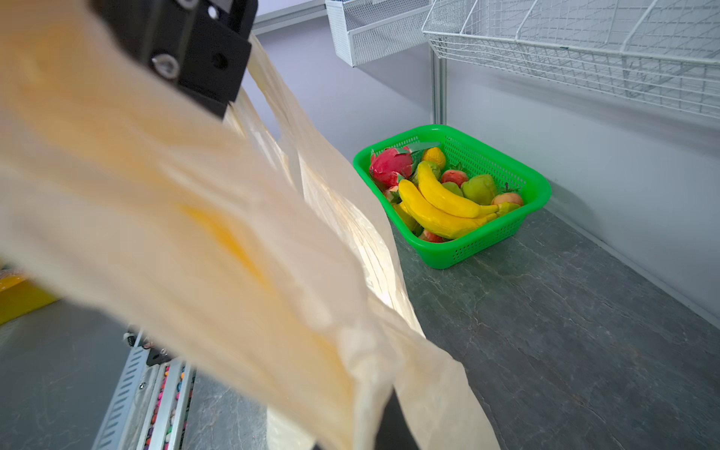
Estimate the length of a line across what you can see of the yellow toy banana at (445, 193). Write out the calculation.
True span ≈ 13.4 cm
Endpoints: (417, 176), (480, 215)
Span in the image = √((480 - 417)² + (215 - 176)²) = 74 px
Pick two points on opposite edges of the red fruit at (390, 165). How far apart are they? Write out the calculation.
True span ≈ 8.7 cm
Endpoints: (388, 186), (393, 147)
Span in the image = √((393 - 388)² + (186 - 147)²) = 39 px
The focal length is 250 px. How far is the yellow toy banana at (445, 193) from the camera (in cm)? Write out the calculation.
Depth = focal length · true span / span in the image = 250 · 13.4 / 74 = 45.3 cm
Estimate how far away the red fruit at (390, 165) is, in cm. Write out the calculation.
Depth = focal length · true span / span in the image = 250 · 8.7 / 39 = 55.8 cm
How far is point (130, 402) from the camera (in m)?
0.407
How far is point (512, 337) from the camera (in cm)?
35.8
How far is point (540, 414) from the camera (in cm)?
29.5
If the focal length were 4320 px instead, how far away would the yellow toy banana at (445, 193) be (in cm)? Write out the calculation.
Depth = focal length · true span / span in the image = 4320 · 13.4 / 74 = 782.3 cm
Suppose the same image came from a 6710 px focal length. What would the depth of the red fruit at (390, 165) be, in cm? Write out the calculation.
Depth = focal length · true span / span in the image = 6710 · 8.7 / 39 = 1496.8 cm
